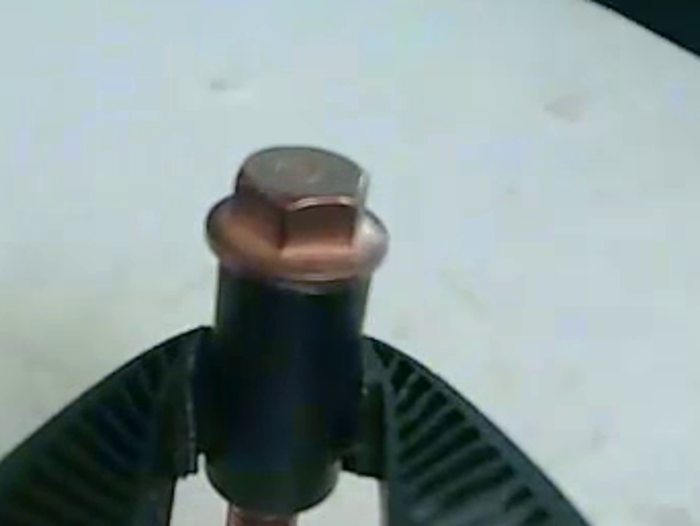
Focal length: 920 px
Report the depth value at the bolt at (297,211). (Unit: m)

0.091 meters

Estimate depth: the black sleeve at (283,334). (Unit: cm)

10.0 centimeters

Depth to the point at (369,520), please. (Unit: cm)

23.5 centimeters

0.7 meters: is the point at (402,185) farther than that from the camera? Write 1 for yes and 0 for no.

0

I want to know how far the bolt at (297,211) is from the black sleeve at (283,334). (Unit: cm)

1.6 centimeters

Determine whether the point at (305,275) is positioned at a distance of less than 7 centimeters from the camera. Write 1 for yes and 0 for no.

0

